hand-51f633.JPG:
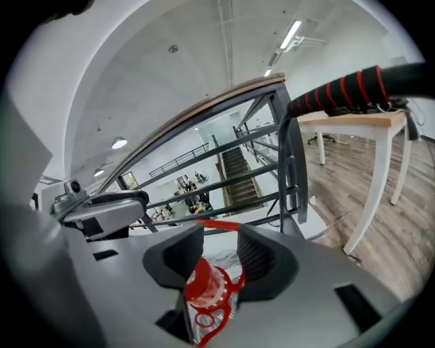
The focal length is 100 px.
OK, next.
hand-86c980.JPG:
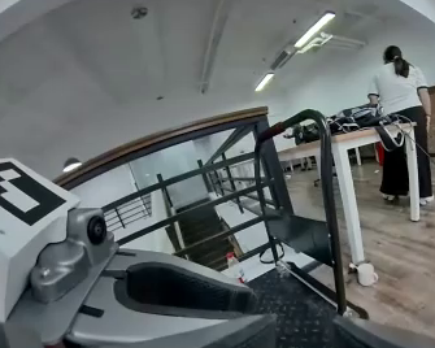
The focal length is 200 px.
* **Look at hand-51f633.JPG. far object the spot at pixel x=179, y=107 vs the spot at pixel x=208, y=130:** the spot at pixel x=208, y=130
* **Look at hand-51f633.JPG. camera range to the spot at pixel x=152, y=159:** 7.0 metres
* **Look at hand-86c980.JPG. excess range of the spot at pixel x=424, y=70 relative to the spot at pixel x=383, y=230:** 1.2 metres
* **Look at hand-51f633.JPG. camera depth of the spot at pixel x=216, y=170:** 4.7 metres
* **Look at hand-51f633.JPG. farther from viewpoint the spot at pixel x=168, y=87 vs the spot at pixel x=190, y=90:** the spot at pixel x=190, y=90
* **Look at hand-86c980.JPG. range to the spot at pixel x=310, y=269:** 1.0 metres
